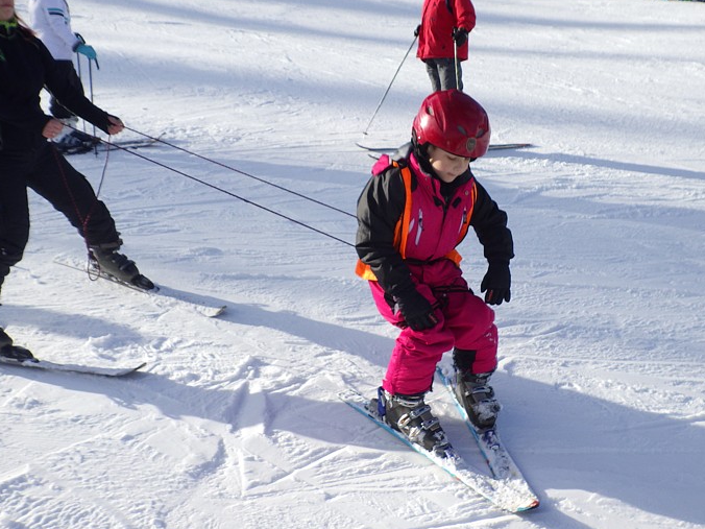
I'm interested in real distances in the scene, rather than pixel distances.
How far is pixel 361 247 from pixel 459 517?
918 millimetres

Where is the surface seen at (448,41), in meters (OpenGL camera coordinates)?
(0.83, 1.93, -6.40)

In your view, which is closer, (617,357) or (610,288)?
(617,357)

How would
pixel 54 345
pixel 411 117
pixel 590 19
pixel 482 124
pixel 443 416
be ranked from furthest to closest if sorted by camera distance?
1. pixel 590 19
2. pixel 411 117
3. pixel 54 345
4. pixel 443 416
5. pixel 482 124

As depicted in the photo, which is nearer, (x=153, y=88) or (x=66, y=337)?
(x=66, y=337)

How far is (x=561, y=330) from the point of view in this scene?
358 cm

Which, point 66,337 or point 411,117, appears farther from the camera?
point 411,117

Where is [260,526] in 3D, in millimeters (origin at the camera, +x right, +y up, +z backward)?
(-282, -801, -2318)

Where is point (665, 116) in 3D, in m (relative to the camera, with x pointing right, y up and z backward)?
(3.31, 1.56, -7.78)

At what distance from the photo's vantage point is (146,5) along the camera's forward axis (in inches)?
622

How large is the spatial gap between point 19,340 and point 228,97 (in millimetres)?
5664

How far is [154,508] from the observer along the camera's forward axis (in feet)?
7.88

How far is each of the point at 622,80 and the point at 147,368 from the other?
8097 millimetres

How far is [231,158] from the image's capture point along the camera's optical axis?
21.4 feet

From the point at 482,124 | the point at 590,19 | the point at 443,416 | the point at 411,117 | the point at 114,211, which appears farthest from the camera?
the point at 590,19

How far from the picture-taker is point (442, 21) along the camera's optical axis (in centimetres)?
634

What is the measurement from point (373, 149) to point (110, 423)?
428cm

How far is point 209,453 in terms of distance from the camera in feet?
8.79

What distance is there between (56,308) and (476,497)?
2.41 meters

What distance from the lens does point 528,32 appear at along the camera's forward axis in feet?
43.4

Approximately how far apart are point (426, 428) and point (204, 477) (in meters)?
0.78

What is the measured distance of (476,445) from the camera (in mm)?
2723

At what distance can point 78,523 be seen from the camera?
2337 mm
